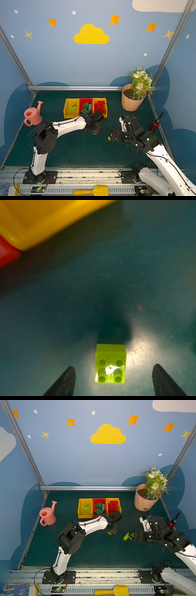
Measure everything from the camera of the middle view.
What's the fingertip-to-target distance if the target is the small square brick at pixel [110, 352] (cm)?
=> 1.1
